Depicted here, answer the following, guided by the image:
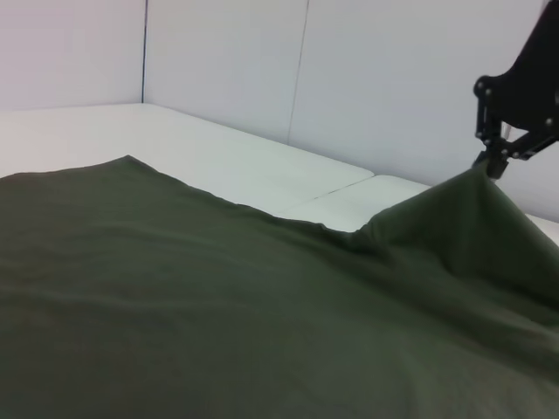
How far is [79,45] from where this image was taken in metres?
0.993

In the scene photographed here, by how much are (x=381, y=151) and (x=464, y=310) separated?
48.6 cm

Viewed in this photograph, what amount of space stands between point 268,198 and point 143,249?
22.8 cm

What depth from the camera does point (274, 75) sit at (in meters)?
0.993

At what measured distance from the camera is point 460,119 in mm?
832

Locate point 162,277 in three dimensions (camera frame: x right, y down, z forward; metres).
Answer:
(-0.099, 0.058, 0.476)

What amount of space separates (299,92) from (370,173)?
207 mm

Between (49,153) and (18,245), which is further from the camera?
(49,153)

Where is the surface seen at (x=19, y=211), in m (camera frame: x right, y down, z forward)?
(-0.265, -0.001, 0.561)

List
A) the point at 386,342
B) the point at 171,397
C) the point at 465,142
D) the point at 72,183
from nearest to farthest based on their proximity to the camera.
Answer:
the point at 171,397 < the point at 386,342 < the point at 72,183 < the point at 465,142

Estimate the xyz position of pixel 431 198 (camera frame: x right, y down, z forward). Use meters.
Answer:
(0.156, -0.014, 0.526)

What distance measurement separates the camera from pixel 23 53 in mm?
902

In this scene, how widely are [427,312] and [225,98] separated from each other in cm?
71.5

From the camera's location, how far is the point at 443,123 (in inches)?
33.37

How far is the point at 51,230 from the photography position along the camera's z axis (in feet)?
1.745

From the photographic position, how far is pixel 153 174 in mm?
727

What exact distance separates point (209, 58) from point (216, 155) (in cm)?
29.4

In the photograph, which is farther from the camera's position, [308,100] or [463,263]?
[308,100]

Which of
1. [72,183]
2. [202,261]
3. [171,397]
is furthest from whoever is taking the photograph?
[72,183]

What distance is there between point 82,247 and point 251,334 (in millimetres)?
201

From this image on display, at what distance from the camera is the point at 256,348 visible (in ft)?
1.297

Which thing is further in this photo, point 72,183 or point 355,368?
point 72,183

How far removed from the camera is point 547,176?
78.3 cm
